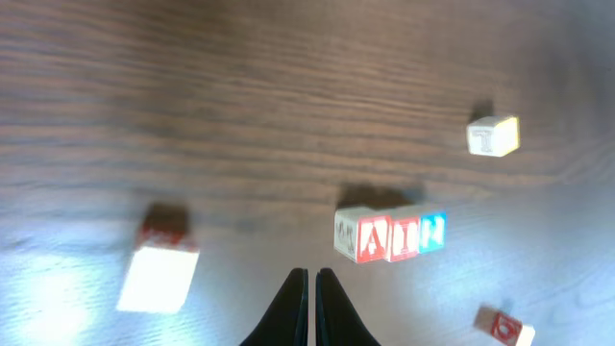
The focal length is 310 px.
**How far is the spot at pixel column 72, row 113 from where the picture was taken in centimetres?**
Relative to the camera, the spot at pixel column 72, row 113 sits at a depth of 15.6 centimetres.

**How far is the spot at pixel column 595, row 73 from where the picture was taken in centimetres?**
Relative to the camera, the spot at pixel column 595, row 73 sits at a depth of 40.9 centimetres.

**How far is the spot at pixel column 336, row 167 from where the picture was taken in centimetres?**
Relative to the camera, the spot at pixel column 336, row 167 sits at a depth of 23.8 centimetres.

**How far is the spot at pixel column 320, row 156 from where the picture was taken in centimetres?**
Relative to the camera, the spot at pixel column 320, row 156 sits at a depth of 22.9 centimetres.

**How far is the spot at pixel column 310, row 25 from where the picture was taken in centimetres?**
Relative to the camera, the spot at pixel column 310, row 25 sits at a depth of 21.1 centimetres.

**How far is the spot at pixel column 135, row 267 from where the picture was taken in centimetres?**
Relative to the camera, the spot at pixel column 135, row 267 sits at a depth of 15.4 centimetres.

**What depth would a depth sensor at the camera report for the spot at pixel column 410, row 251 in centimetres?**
The distance from the camera to the spot at pixel column 410, row 251 is 24.4 centimetres.

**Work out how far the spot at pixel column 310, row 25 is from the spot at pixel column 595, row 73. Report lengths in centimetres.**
A straight line from the spot at pixel column 310, row 25 to the spot at pixel column 595, row 73 would be 42.7 centimetres long.

